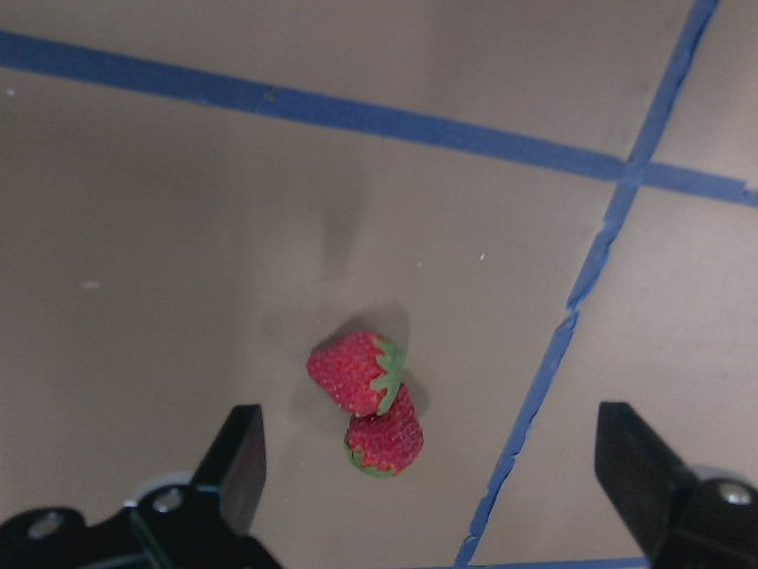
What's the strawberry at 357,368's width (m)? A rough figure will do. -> 0.03 metres
